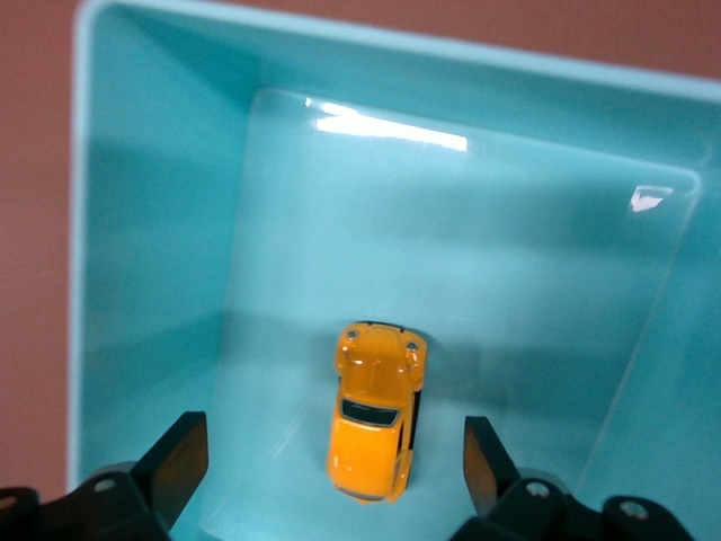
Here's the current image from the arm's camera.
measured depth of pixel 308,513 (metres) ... 0.29
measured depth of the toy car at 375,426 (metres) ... 0.21
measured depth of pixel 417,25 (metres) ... 0.21
